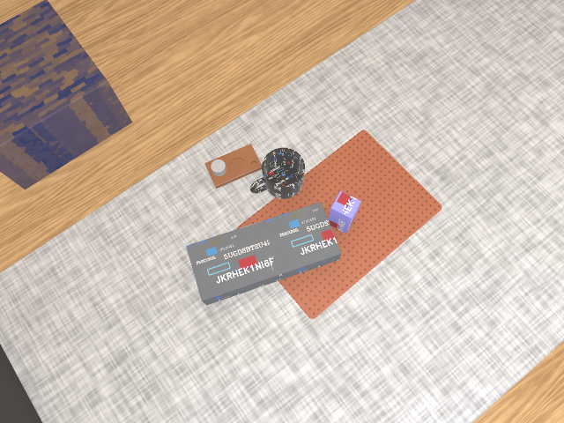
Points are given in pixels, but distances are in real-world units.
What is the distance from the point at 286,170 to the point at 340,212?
168 mm.
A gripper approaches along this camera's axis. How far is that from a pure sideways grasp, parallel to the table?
70 deg.
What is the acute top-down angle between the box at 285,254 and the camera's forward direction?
74 deg.
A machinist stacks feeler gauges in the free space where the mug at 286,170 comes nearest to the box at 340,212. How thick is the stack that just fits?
73 mm.
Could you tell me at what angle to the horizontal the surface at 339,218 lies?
89 deg.
